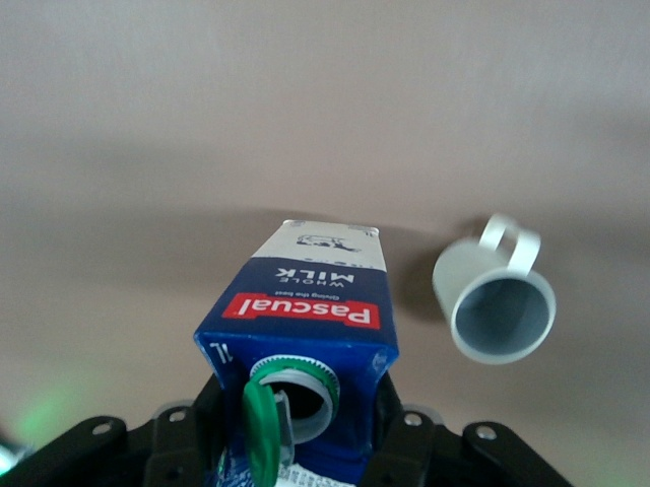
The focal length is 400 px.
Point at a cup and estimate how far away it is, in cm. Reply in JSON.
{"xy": [498, 304], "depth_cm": 39.3}
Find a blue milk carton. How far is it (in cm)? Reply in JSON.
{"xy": [297, 340], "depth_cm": 11.9}
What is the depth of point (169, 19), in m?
0.345
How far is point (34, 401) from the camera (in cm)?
48.9
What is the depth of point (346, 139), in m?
0.371
